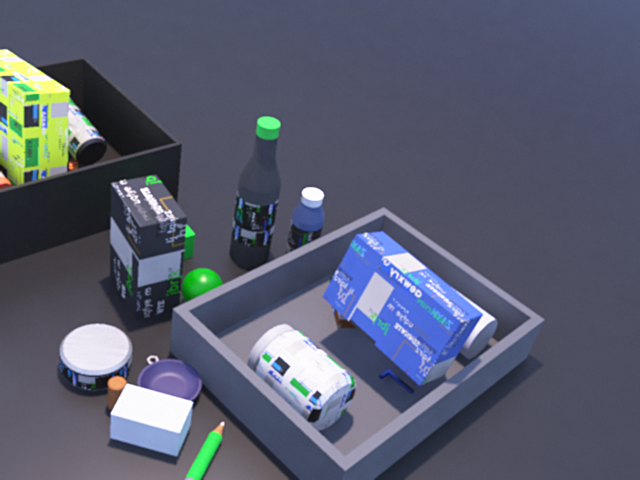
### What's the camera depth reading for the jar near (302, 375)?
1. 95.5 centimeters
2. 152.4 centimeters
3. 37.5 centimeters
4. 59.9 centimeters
1

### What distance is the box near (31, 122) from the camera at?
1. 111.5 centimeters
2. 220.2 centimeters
1

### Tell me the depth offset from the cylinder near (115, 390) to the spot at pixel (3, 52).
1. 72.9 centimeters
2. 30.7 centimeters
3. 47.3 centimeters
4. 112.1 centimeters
2

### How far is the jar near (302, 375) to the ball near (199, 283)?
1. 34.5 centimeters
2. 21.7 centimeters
2

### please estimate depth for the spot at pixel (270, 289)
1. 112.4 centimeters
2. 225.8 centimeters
1

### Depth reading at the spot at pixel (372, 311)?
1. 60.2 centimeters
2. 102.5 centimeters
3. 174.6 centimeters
2

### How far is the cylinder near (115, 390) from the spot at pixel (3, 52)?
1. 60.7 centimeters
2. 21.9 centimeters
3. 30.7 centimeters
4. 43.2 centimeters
1

